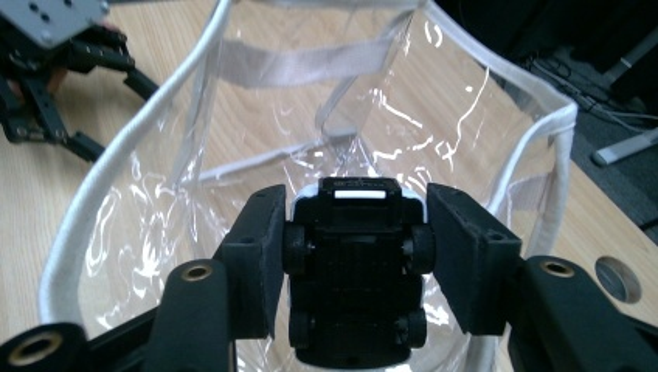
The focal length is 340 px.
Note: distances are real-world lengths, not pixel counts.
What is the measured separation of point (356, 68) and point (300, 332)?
22.1cm

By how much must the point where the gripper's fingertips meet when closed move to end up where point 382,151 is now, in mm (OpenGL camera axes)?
(51, 48, -259)

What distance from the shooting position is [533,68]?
1614 mm

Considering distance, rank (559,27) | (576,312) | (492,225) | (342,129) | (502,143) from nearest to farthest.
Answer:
(576,312), (492,225), (342,129), (502,143), (559,27)

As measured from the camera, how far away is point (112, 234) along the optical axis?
0.27 metres

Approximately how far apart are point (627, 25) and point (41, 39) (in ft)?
7.15

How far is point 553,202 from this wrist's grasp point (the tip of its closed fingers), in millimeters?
125

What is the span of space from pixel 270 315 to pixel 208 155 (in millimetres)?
279

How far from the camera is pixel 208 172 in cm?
31.3

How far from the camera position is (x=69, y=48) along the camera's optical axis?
0.28 m

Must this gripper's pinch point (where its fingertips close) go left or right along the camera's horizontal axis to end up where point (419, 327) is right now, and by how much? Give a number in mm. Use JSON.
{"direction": "right", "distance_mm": 17}

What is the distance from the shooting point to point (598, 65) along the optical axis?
67.69 inches

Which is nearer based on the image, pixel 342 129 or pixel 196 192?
pixel 196 192

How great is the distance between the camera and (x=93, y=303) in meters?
0.25

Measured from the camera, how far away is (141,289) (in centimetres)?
25.7

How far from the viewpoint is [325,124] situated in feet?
1.10

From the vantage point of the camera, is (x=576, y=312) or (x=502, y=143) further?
(x=502, y=143)

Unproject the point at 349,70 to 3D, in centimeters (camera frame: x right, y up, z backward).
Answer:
(1.8, 9.1, -26.4)

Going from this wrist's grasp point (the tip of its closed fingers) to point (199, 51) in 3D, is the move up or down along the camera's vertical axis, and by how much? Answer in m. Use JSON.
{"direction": "up", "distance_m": 0.058}

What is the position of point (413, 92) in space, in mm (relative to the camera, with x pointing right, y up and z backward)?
(110, 122, -431)

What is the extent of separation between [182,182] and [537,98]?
0.28 meters

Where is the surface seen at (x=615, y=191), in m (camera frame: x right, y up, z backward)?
(1.126, -0.017, -1.307)

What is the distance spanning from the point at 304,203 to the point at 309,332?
0.04 meters

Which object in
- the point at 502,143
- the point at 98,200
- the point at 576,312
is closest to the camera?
the point at 576,312

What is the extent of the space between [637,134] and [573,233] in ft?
5.35

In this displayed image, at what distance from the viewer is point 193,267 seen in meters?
0.07
